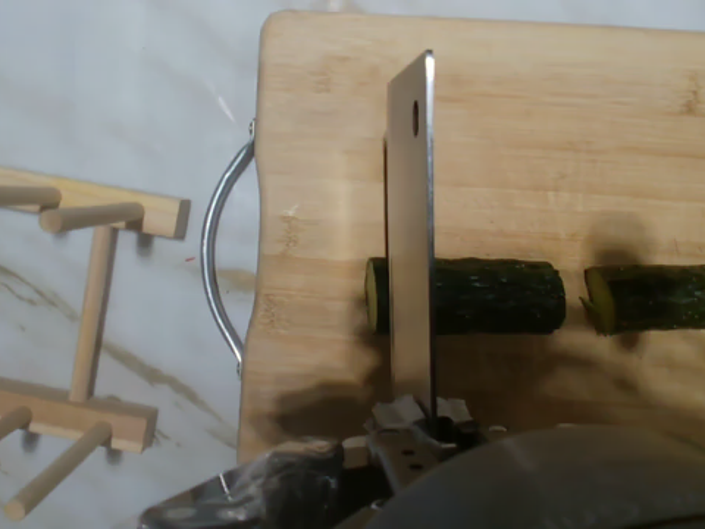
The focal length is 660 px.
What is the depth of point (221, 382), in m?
0.356
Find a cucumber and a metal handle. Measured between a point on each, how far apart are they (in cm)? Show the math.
Cucumber: at (645, 296), depth ≈ 29.4 cm
Metal handle: at (241, 160), depth ≈ 34.2 cm
Difference across the image ≈ 19.5 cm
Depth difference = 34.2 - 29.4 = 4.8 cm
Distance = √(difference across the image² + depth difference²) = √(19.5² + 4.8²) = 20.1 cm
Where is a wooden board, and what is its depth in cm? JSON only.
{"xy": [599, 119], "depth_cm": 31.5}
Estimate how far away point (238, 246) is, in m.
0.349
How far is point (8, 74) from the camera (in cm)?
34.8
